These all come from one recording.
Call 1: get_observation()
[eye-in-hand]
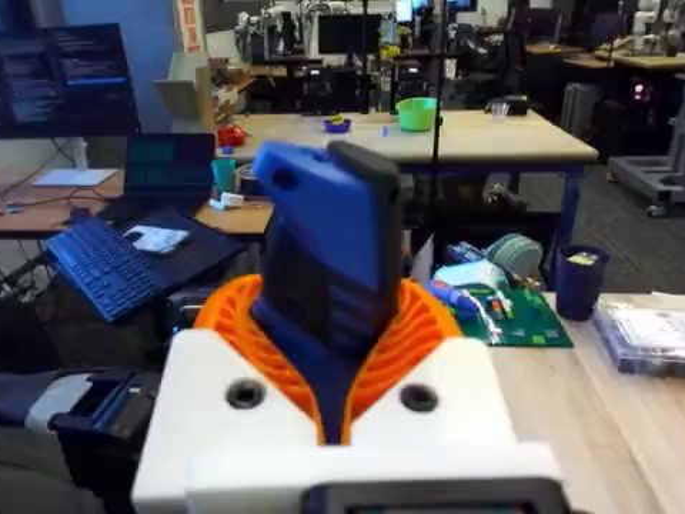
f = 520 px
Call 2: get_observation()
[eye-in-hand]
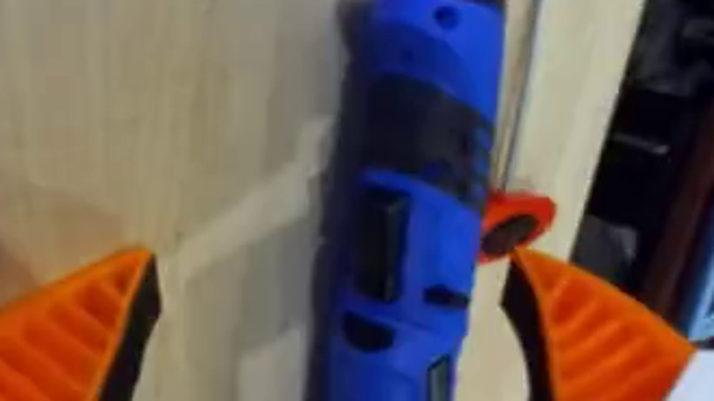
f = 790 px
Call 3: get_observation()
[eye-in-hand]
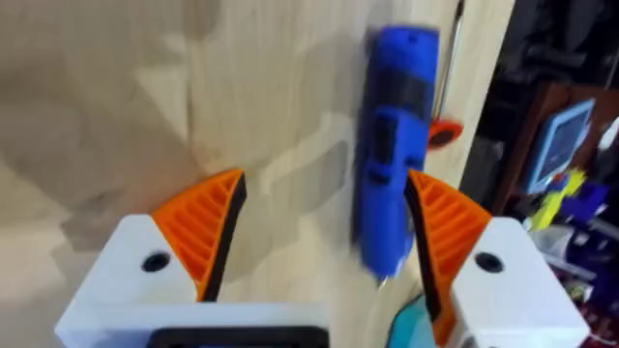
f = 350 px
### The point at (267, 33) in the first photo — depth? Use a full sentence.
The estimated depth of the point at (267, 33) in the first photo from the camera is 4.4m.

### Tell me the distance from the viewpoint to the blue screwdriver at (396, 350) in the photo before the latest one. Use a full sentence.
The camera sees the blue screwdriver at (396, 350) in the photo before the latest one at a depth of 0.2m.

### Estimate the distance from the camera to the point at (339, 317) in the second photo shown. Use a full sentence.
The distance between the camera and the point at (339, 317) in the second photo shown comes out to 0.2m.

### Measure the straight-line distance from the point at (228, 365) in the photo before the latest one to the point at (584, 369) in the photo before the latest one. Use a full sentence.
Taking depth into account, the point at (228, 365) in the photo before the latest one and the point at (584, 369) in the photo before the latest one are 0.1m apart.

